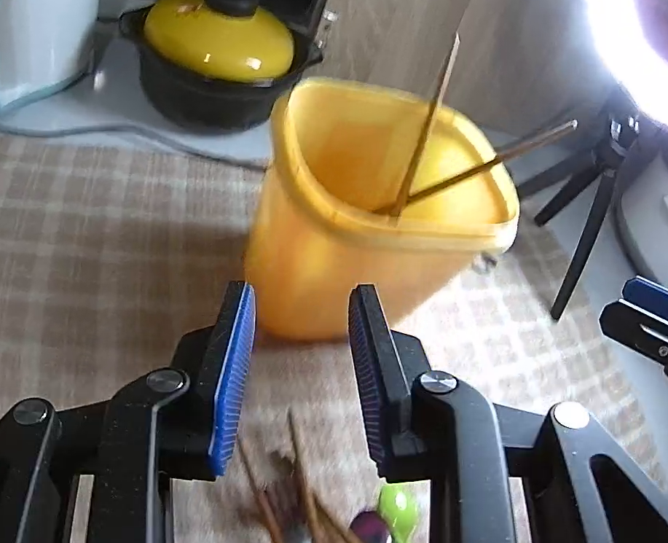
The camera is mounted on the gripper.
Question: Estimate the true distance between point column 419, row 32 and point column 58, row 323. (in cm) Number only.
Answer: 46.8

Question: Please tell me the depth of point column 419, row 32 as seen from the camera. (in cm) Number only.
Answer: 45.9

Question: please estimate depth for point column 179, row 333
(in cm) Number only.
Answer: 27.5

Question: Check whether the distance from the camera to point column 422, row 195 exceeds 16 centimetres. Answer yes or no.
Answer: Yes.

